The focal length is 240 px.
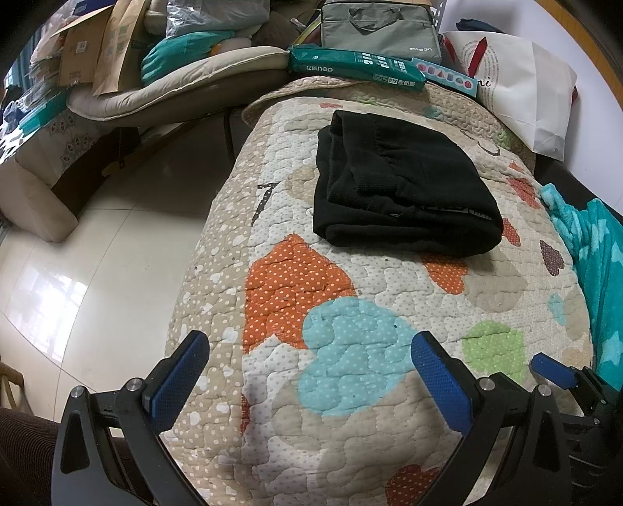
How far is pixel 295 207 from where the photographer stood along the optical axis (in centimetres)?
22.8

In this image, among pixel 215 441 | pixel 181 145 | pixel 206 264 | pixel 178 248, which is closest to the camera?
pixel 215 441

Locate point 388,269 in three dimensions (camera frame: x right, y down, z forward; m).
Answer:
(0.065, 0.007, 0.193)

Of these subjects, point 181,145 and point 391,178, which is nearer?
point 391,178

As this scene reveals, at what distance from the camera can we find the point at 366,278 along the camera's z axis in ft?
0.61

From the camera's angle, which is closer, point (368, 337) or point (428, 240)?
point (368, 337)

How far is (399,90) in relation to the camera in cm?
44.7

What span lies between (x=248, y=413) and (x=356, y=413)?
6.9 cm

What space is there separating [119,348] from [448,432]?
0.65m

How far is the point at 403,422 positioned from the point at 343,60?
63.1cm

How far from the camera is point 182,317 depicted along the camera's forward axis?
193 mm

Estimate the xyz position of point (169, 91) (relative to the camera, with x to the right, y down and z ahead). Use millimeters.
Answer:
(-308, -373, 355)

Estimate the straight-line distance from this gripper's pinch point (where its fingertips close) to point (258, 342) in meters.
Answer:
0.05

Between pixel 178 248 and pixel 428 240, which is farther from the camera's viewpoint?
pixel 178 248

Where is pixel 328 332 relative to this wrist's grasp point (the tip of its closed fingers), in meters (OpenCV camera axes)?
(0.013, 0.014, 0.030)

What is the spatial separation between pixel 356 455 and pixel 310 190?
235mm

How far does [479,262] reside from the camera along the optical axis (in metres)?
0.22

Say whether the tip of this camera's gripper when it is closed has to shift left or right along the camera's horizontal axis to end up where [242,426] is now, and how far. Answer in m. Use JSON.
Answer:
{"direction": "left", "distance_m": 0.043}

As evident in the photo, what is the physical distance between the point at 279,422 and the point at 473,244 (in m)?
0.23

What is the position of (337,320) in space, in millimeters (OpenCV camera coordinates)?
(19, 42, 166)

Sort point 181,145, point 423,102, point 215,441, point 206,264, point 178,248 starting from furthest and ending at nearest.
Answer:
point 181,145 > point 178,248 > point 423,102 > point 206,264 > point 215,441

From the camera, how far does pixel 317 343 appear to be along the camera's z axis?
156 millimetres

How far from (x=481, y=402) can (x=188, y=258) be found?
661 mm

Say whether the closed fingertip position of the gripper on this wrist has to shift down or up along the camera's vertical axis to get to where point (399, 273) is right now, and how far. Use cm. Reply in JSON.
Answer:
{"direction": "up", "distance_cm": 2.5}

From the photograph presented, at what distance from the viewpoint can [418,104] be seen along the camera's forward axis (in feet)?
1.50

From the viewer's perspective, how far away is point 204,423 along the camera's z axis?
0.12 metres

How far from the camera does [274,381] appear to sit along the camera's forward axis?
0.14 m
